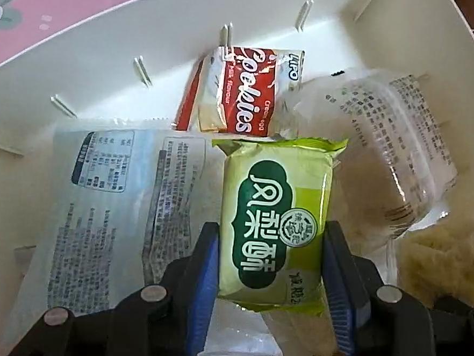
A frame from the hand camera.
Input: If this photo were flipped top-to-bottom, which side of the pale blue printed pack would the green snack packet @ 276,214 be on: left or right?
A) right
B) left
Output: A
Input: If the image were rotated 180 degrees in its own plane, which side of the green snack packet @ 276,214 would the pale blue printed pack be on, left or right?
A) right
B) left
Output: A
